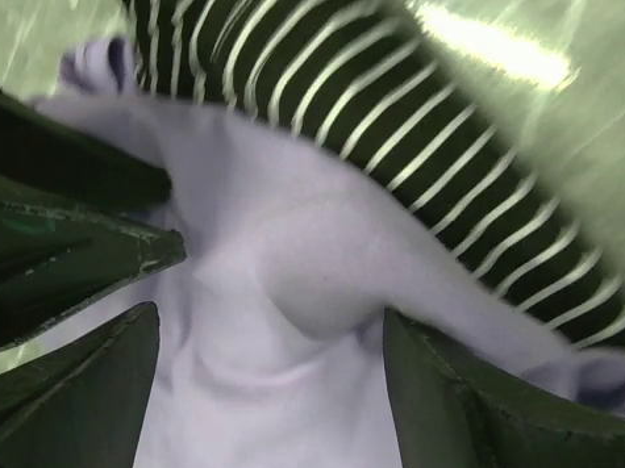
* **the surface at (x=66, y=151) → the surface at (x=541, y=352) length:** 7.5 in
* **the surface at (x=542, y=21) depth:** 6.8 in
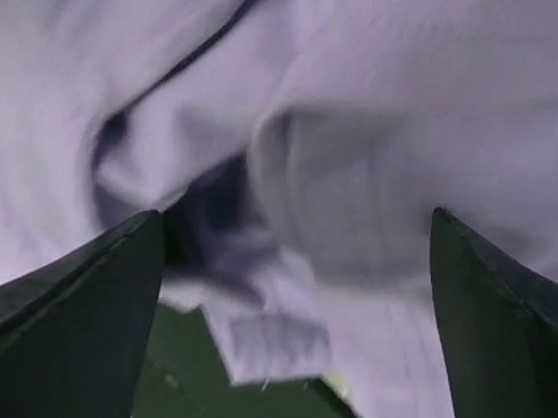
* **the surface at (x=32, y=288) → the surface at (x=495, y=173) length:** 3.9 in
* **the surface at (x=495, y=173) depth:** 5.5 in
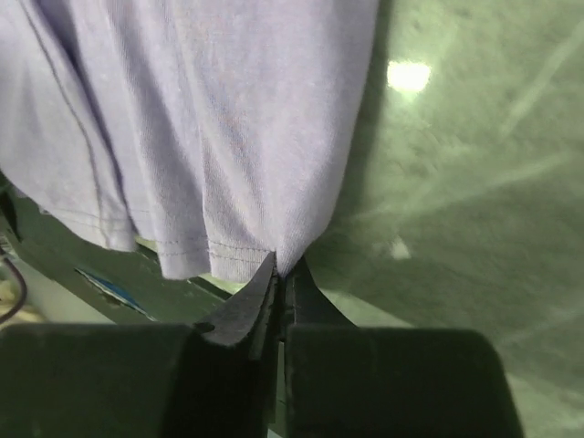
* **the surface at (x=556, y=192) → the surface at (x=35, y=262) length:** 17.3 in
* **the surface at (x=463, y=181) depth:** 3.9 in
